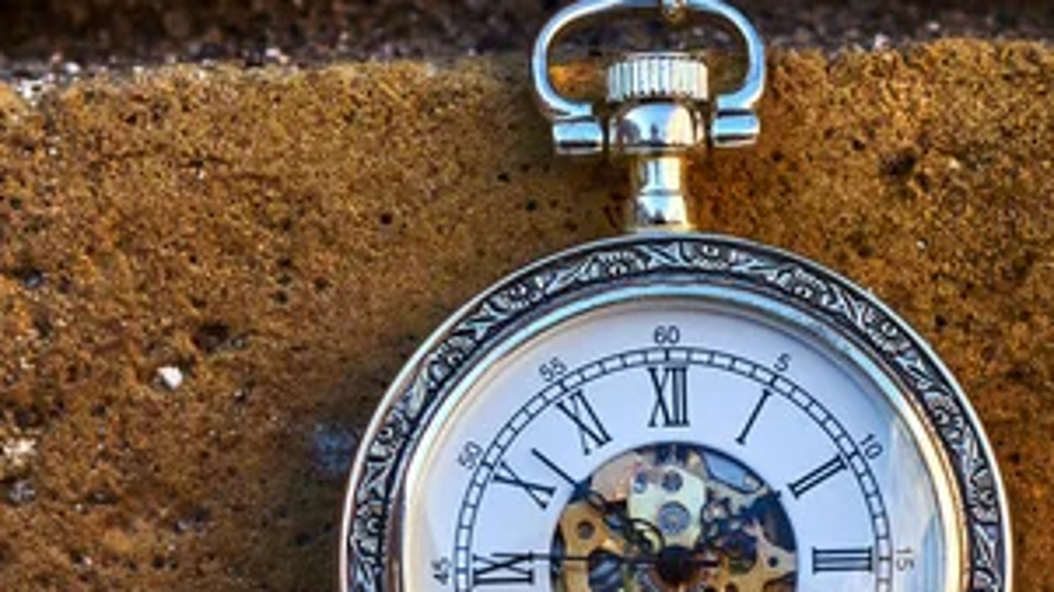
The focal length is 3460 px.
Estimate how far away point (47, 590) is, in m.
0.26
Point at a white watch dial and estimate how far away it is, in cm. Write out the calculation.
Location: (677, 562)
Edges: (390, 576), (950, 555)
Size in pixels = sqrt((950 - 390)**2 + (576 - 555)**2) = 560 px
Actual size ~ 4.0 cm
Depth = focal length * actual size / size in pixels = 3460 * 4.0 / 560 = 24.7 cm
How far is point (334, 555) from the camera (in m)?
0.25
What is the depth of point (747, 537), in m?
0.25
